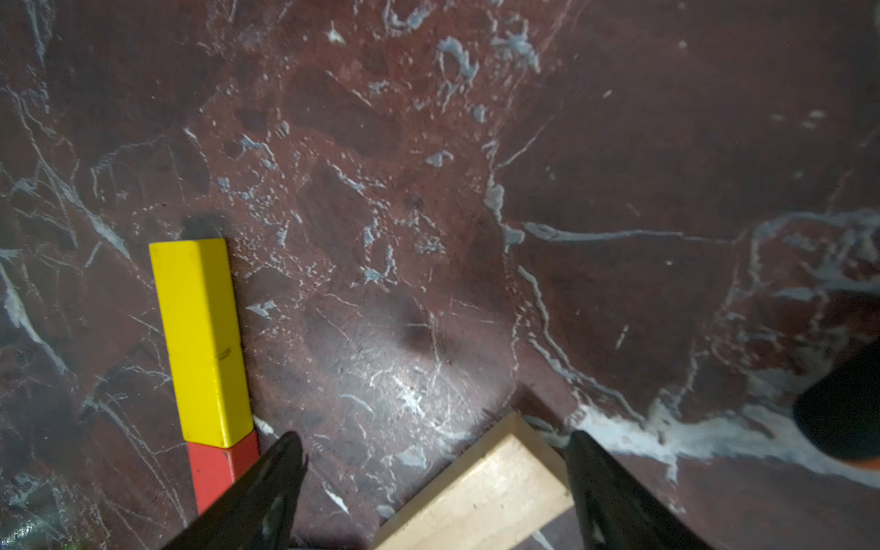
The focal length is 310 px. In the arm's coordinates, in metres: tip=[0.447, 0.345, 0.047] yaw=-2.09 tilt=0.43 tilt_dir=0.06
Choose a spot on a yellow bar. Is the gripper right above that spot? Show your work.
Yellow bar: pixel (190, 264)
Spot straight below the gripper: (453, 397)
Gap right in the picture ≈ -0.112 m
Gap up in the picture ≈ 0.047 m
Picture right, in the arm's axes = (cos(yaw), sin(yaw)) = (cos(-2.09), sin(-2.09)) = (-0.496, -0.868)
Picture up, in the arm's axes = (-sin(yaw), cos(yaw)) = (0.868, -0.496)
Move = gap right × picture right + gap up × picture up = -0.112 × (-0.496, -0.868) + 0.047 × (0.868, -0.496) = (0.096, 0.074) m
Target = tip + move = (0.447, 0.345) + (0.096, 0.074) = (0.543, 0.419) m
Distance to move = √(0.096² + 0.074²) = 0.121 m
Lined up (within 0.02 m)? 0.121 ≥ 0.02, so no
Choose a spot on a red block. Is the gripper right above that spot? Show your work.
Red block: pixel (218, 466)
Spot straight below the gripper: (453, 397)
Gap right in the picture ≈ -0.111 m
Gap up in the picture ≈ -0.042 m
Picture right, in the arm's axes = (cos(yaw), sin(yaw)) = (cos(-2.09), sin(-2.09)) = (-0.496, -0.868)
Picture up, in the arm's axes = (-sin(yaw), cos(yaw)) = (0.868, -0.496)
Move = gap right × picture right + gap up × picture up = -0.111 × (-0.496, -0.868) + (-0.042) × (0.868, -0.496) = (0.019, 0.117) m
Target = tip + move = (0.447, 0.345) + (0.019, 0.117) = (0.466, 0.462) m
Distance to move = √(0.019² + 0.117²) = 0.119 m
Lined up (within 0.02 m)? 0.119 ≥ 0.02, so no
